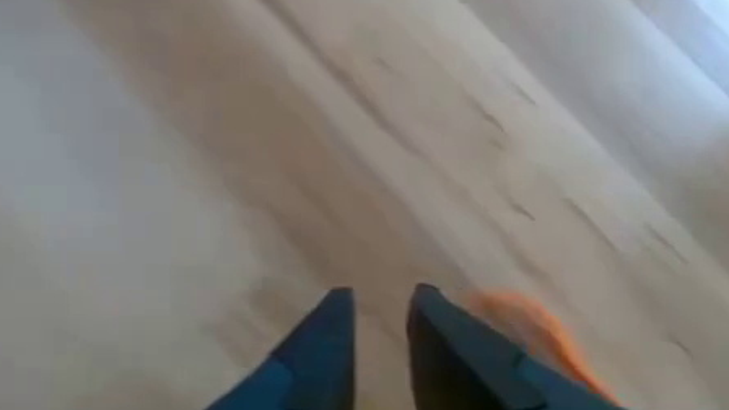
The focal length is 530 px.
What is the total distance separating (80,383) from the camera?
12.4 cm

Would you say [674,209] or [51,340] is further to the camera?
[674,209]

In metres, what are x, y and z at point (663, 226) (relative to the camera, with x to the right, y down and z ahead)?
(0.086, 0.006, 0.157)

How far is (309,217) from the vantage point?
0.142 m

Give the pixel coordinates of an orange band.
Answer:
(536, 335)

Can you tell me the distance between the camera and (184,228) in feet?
0.448

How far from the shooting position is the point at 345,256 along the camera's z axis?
0.141m

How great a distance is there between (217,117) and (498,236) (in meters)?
0.085

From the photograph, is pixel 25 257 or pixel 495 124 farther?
pixel 495 124

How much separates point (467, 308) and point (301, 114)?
70 millimetres

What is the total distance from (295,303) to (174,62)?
7.5 centimetres

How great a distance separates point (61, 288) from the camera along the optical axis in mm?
129

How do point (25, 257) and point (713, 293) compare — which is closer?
point (25, 257)

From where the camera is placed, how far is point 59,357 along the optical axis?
4.92 inches

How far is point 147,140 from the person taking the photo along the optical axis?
140mm

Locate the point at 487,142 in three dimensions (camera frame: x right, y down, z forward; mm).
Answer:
(35, -18, 155)

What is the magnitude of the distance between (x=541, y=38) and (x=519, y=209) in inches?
2.16

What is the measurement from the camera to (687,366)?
0.487 ft
